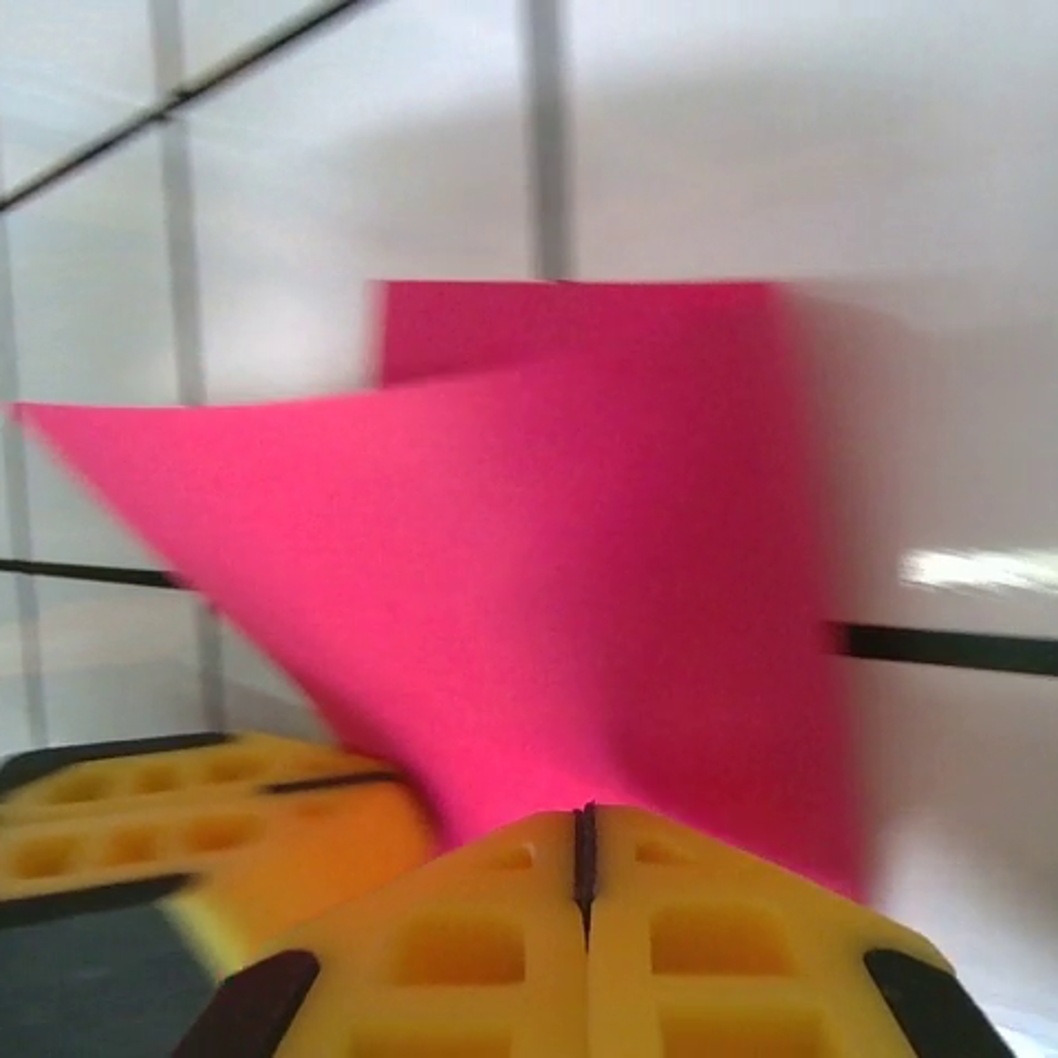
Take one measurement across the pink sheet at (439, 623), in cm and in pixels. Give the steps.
Physical size ≈ 8.4 cm
Opposite edges: (438, 809), (442, 282)
Size in the image = √((442 - 438)² + (809 - 282)²) = 527 px
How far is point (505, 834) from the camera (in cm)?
8.3
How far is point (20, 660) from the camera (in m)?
0.256
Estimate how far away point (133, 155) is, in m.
0.192
